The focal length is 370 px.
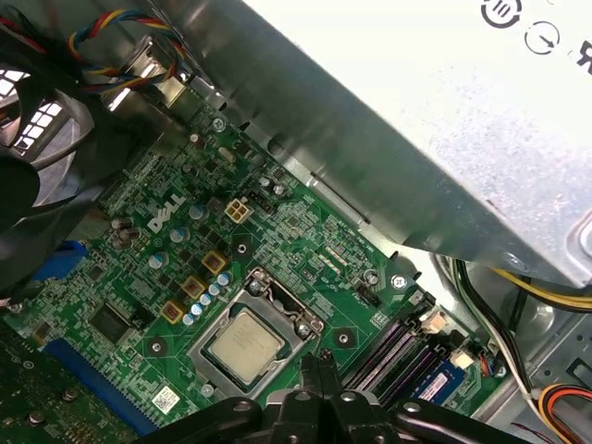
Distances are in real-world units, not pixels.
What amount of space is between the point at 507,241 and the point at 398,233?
94 millimetres

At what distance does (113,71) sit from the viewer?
156 mm

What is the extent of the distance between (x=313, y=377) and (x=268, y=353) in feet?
0.253

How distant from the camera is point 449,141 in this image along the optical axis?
0.200 ft

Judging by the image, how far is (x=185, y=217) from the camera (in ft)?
0.682

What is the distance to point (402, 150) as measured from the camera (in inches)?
2.66

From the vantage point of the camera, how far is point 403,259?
211 millimetres

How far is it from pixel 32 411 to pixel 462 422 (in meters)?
0.180

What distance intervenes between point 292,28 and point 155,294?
18.2cm

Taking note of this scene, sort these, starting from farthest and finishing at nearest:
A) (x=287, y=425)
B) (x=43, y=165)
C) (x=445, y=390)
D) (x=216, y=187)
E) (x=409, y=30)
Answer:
(x=216, y=187) → (x=445, y=390) → (x=43, y=165) → (x=287, y=425) → (x=409, y=30)

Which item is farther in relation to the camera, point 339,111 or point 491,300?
point 491,300

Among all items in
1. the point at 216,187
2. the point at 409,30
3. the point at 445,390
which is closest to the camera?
the point at 409,30

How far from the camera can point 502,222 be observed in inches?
2.40

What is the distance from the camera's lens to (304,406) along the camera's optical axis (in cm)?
9.8

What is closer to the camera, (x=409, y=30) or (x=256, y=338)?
(x=409, y=30)

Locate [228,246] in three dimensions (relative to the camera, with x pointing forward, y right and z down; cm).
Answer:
(20.6, -3.8, 1.1)

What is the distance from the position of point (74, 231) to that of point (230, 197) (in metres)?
0.080

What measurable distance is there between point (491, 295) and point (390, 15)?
191 millimetres

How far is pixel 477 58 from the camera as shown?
2.38 inches

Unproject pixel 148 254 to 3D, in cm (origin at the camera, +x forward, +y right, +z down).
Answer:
(20.9, -8.5, 1.6)

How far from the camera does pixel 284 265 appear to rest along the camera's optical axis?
20.5 centimetres

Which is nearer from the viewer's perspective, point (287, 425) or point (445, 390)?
point (287, 425)

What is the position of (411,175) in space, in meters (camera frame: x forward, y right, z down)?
(0.076, 0.024, -0.011)
